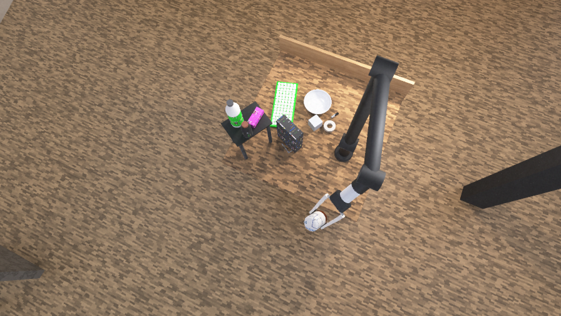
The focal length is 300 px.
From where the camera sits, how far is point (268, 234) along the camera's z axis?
8.267ft

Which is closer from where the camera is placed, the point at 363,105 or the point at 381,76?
the point at 381,76

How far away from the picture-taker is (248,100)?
9.577ft

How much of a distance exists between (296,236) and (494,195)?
1.504 m

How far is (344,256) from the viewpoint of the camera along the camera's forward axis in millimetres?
2448

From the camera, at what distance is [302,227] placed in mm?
2528

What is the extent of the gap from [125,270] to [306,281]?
146.5cm

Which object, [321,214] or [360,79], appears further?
[360,79]

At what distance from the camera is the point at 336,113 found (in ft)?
5.858

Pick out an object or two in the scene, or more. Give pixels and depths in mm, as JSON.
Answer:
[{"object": "jar", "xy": [315, 221], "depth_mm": 1249}, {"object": "box", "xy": [255, 116], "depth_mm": 1503}, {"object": "keyboard", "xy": [283, 101], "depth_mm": 1819}, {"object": "bowl", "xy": [317, 101], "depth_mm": 1826}]

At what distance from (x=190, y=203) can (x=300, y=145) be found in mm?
1377

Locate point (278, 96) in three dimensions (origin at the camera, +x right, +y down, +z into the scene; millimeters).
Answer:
(-9, -368, 1834)

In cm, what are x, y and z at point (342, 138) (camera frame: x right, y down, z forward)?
(31.0, -9.6, 152.7)

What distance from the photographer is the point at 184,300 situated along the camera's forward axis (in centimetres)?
238.4

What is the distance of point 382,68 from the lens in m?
1.092

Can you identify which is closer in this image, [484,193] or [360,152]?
[360,152]

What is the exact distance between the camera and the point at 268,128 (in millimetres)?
1559

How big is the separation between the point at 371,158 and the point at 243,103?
2.002m
